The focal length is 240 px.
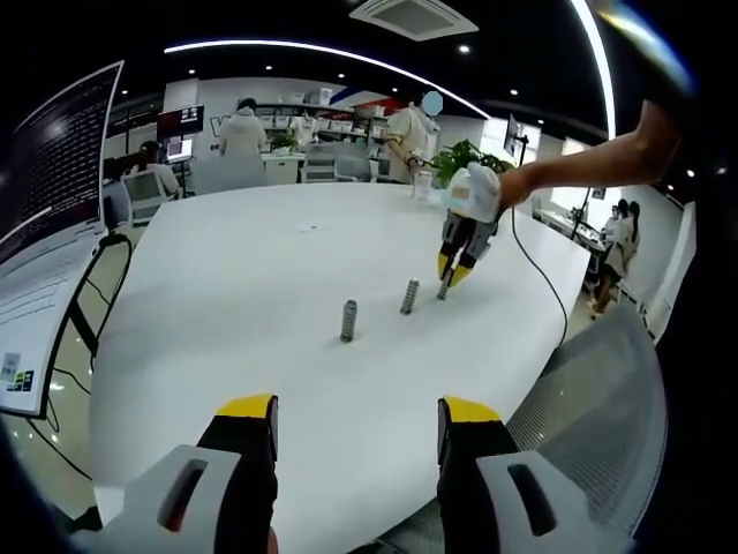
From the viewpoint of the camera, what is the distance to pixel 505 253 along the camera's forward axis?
2.246 ft

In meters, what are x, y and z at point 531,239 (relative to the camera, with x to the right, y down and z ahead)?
(0.804, -0.230, 0.948)

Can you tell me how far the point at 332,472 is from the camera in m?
0.17

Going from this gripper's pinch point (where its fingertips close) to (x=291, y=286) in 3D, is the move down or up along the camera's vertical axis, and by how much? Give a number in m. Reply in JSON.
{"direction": "up", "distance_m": 0.060}

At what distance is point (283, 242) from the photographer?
1.714ft

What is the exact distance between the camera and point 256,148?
1917 millimetres

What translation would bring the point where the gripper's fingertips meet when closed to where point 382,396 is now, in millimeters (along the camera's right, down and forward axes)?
(17, 59, 129)

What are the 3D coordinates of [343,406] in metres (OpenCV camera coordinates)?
(-0.020, 0.122, 0.228)

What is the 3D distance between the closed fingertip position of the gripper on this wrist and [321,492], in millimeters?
125

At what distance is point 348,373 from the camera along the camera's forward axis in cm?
26.5

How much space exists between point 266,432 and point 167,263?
19.92 inches

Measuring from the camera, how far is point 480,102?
411.6 centimetres

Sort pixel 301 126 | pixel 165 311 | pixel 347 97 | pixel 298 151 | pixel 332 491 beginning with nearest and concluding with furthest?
pixel 332 491, pixel 165 311, pixel 298 151, pixel 301 126, pixel 347 97

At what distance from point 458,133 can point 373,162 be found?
12.961 ft

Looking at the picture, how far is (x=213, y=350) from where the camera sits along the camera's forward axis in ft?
0.84

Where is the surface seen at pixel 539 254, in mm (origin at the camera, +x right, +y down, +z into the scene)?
(691, -130, 768)

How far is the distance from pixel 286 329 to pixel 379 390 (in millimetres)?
145

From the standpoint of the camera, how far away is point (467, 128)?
5.06 m

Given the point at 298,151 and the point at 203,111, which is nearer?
the point at 203,111

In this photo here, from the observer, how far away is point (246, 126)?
171.8 cm

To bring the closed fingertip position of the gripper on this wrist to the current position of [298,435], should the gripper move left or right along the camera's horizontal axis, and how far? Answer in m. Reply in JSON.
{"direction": "left", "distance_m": 0.064}

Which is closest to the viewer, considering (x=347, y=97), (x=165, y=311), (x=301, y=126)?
(x=165, y=311)

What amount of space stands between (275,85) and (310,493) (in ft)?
21.12

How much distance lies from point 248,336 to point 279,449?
0.16 metres

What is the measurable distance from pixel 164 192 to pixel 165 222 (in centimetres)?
168.0

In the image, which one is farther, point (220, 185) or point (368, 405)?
point (220, 185)

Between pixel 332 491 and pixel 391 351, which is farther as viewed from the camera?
pixel 391 351
